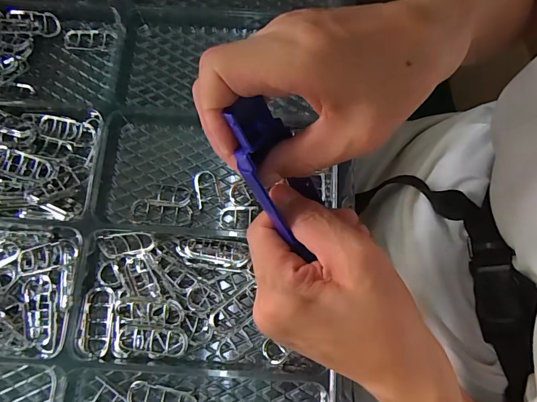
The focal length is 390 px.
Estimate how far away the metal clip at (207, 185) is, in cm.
34.1
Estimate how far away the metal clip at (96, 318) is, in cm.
30.6
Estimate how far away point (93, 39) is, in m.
0.370
